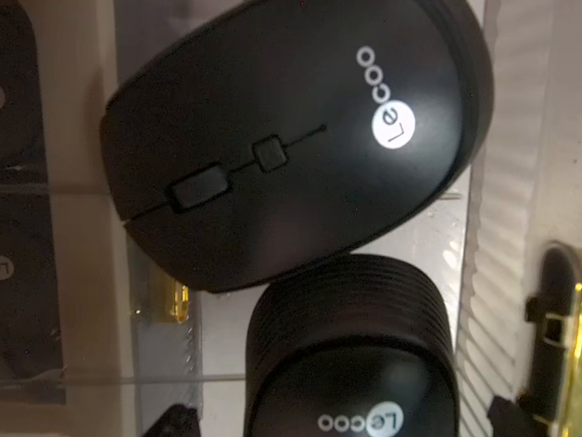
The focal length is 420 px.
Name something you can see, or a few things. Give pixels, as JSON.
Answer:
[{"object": "gold handle", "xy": [579, 336]}]

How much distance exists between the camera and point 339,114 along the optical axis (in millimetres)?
93

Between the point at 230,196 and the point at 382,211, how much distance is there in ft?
0.120

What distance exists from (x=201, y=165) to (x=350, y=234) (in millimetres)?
39

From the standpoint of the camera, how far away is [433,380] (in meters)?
0.103

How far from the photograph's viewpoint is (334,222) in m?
0.099

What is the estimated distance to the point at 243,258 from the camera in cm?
10.6

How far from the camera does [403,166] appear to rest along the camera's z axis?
0.095 meters

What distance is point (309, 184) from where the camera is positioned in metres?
0.098

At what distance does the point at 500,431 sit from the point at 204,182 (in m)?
0.084

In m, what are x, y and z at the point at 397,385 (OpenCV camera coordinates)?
(0.027, 0.038, 0.102)

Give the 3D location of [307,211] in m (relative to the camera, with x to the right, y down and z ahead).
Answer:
(0.005, -0.002, 0.100)

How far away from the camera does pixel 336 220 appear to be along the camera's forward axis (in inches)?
3.91

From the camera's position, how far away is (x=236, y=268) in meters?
0.107

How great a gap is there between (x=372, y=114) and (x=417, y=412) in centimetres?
7.0
